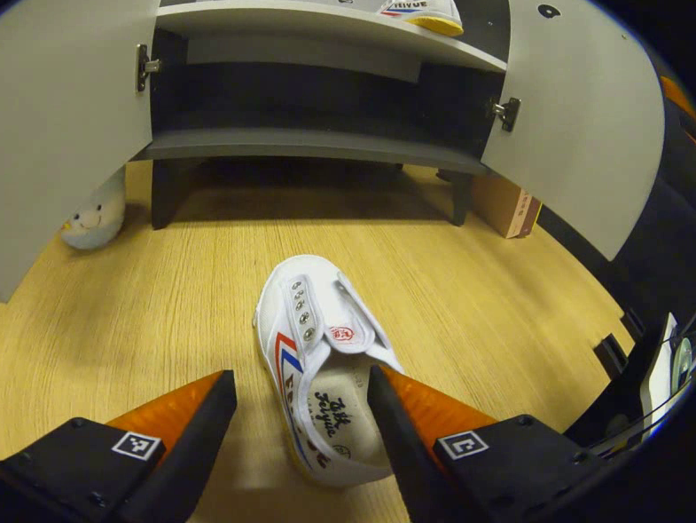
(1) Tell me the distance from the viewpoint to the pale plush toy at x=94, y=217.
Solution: 22.3 cm.
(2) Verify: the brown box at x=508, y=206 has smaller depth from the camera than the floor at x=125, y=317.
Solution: No.
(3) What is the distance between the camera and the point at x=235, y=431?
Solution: 16.3 cm.
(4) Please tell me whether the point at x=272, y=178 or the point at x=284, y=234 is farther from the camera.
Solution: The point at x=272, y=178.
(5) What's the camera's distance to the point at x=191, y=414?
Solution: 9.1 cm.
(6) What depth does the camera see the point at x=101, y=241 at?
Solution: 25.0 cm.
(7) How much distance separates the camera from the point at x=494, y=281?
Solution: 37.4 cm.
